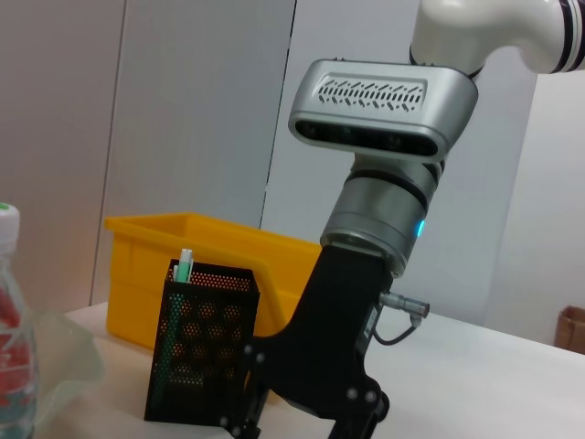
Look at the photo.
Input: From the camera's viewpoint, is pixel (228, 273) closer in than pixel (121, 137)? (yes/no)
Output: Yes
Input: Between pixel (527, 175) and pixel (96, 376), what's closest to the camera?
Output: Pixel (96, 376)
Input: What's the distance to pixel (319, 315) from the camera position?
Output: 31.7 cm
